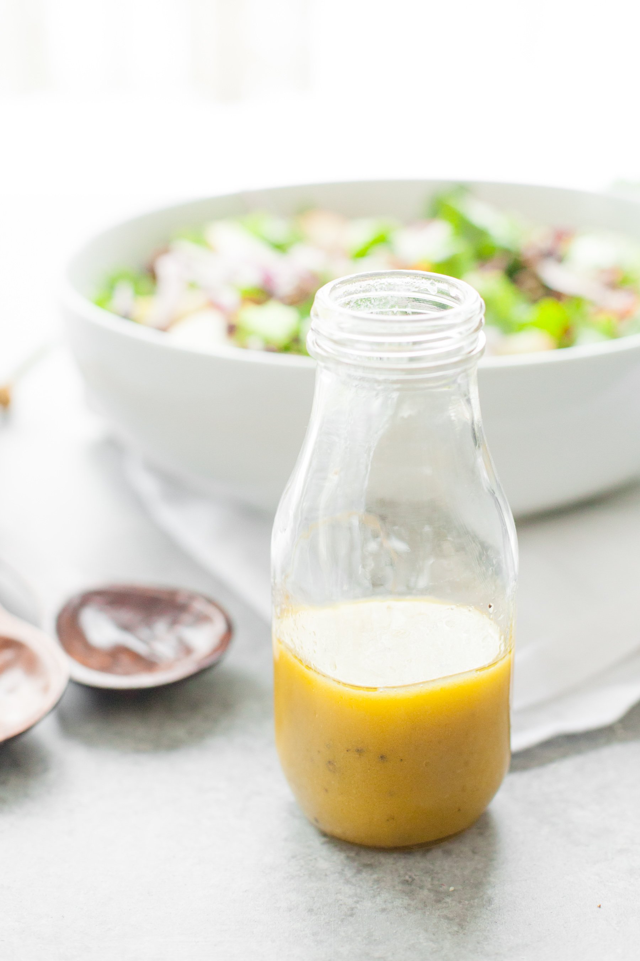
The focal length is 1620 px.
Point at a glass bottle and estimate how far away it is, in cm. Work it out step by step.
Location: (392, 573)
Endpoints: (392, 842), (396, 275)
Apparent size = √((396 − 392)² + (842 − 275)²) = 567 px
Physical size ≈ 14.8 cm
Distance from the camera = focal length × physical size ÷ apparent size = 1620 × 14.8 ÷ 567 = 42.3 cm
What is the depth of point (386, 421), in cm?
41.2
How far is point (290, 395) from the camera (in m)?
0.504
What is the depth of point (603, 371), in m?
0.505
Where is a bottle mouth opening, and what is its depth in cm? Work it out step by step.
Location: (397, 320)
Endpoints: (311, 320), (482, 322)
Apparent size = √((482 − 311)² + (322 − 320)²) = 171 px
Physical size ≈ 4.1 cm
Distance from the camera = focal length × physical size ÷ apparent size = 1620 × 4.1 ÷ 171 = 38.8 cm
